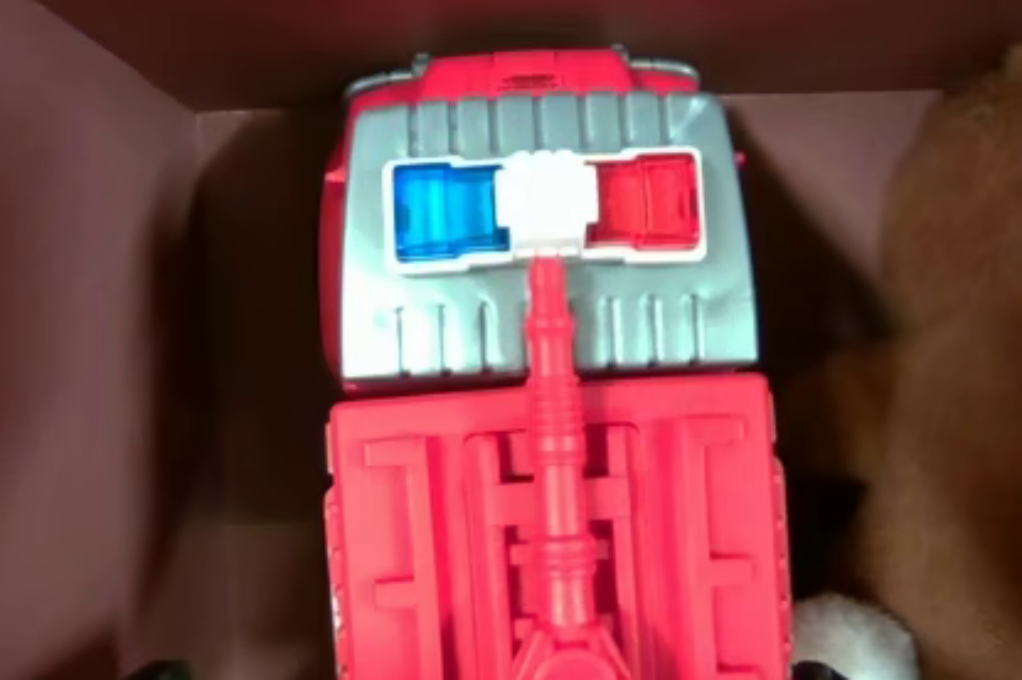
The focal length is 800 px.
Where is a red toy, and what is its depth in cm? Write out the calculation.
Location: (560, 543)
Edge pixels: (326, 513), (781, 496)
Span in the image = √((781 − 326)² + (513 − 496)²) = 455 px
Actual span ≈ 5.0 cm
Distance from the camera = focal length × actual span ÷ span in the image = 800 × 5.0 ÷ 455 = 8.8 cm
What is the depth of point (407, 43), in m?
0.112
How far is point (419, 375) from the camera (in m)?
0.089
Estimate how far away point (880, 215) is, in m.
0.137
